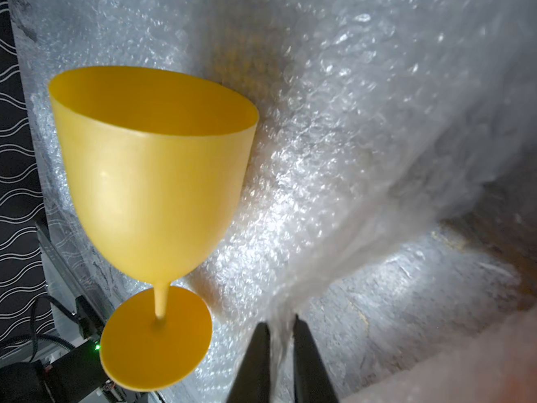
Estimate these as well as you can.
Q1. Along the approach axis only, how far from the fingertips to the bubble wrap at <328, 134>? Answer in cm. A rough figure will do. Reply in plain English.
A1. Measured along the approach axis, the fingertips are short of the bubble wrap at <328, 134> by 6cm.

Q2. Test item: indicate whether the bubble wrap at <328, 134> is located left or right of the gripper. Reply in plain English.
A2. From the hand's current position, the bubble wrap at <328, 134> is to the right.

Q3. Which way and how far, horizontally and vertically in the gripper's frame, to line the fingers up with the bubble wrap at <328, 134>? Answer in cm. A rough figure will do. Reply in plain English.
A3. In the gripper frame, pointing the fingers straight at the bubble wrap at <328, 134> calls for a shift of 2cm to the right and 5cm up.

